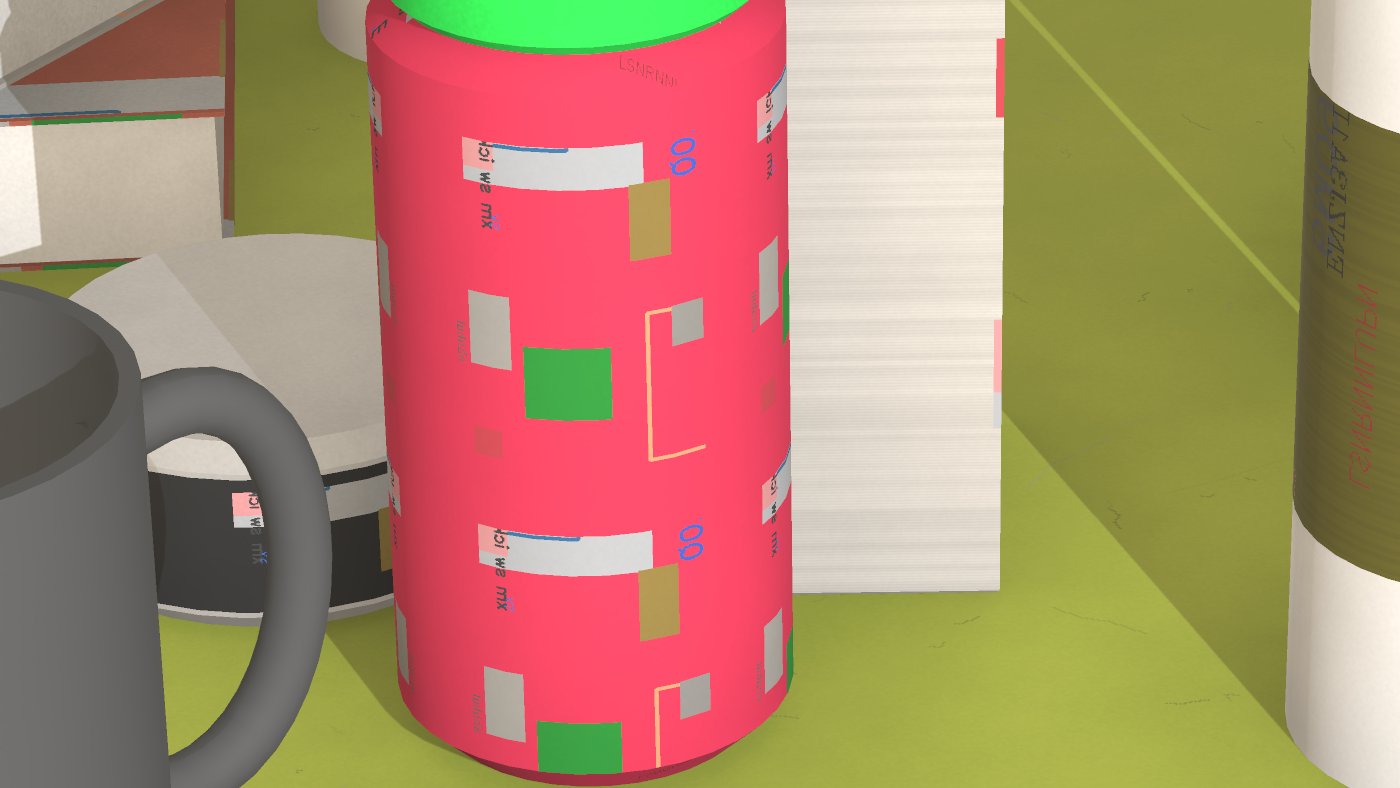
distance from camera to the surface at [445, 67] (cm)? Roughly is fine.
82 centimetres
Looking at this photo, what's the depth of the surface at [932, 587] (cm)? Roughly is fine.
93 centimetres
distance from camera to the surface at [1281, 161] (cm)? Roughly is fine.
108 centimetres
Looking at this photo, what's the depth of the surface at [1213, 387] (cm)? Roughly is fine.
99 centimetres
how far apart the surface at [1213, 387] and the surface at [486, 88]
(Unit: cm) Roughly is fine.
22 centimetres
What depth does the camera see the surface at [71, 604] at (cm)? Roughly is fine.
76 centimetres
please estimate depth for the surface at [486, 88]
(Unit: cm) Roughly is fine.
82 centimetres
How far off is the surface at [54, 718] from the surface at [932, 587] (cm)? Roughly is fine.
21 centimetres
